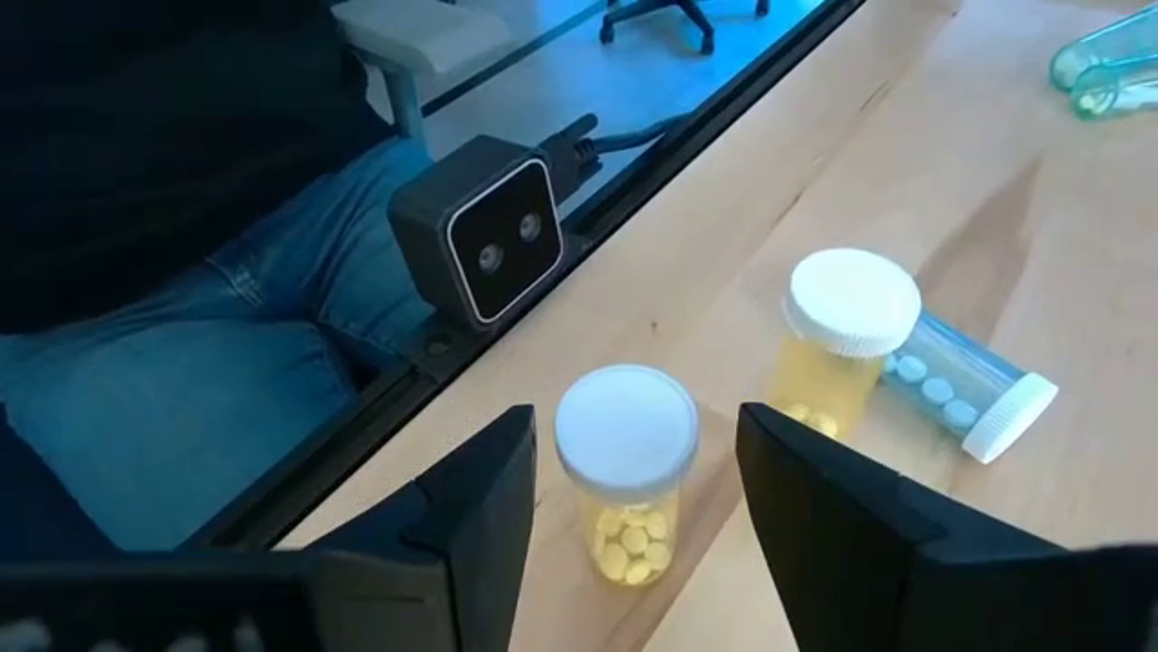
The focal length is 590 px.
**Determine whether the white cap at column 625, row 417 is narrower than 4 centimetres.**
yes

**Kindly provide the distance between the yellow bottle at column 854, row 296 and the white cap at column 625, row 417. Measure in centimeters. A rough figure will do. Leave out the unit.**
6

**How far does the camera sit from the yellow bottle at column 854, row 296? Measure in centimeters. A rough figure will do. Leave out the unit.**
12

